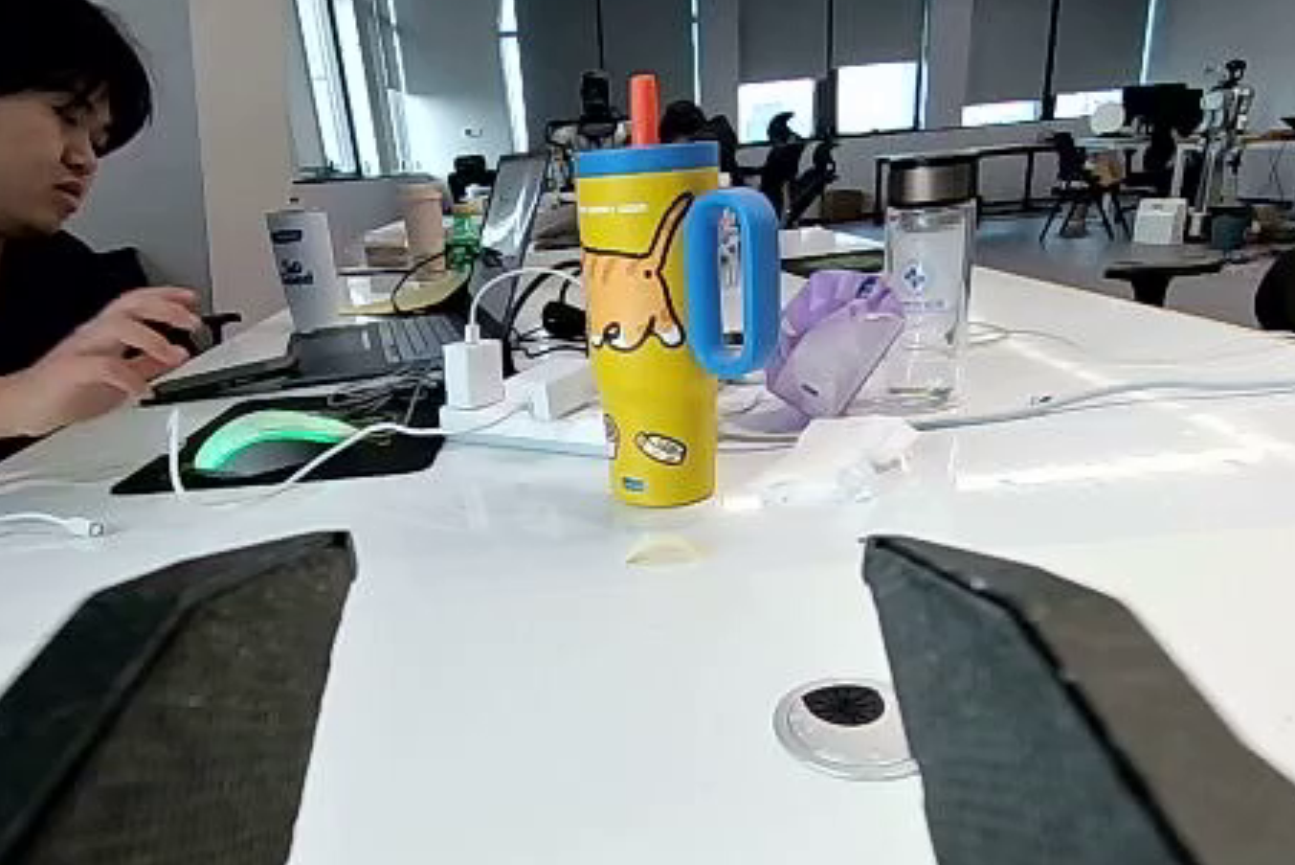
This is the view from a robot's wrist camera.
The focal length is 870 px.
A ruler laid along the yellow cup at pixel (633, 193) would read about 20.4cm.
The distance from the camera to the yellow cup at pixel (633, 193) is 47.5cm.
